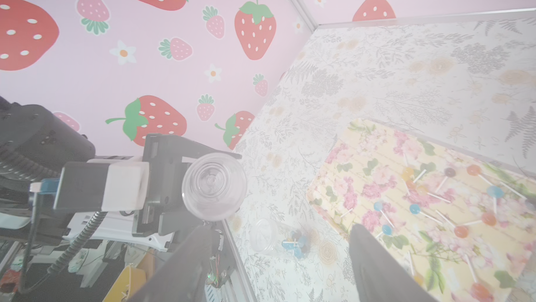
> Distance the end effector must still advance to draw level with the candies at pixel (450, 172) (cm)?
18.7 cm
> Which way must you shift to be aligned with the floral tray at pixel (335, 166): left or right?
right
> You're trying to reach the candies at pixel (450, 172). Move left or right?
right
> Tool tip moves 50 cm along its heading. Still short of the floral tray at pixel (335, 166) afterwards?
no
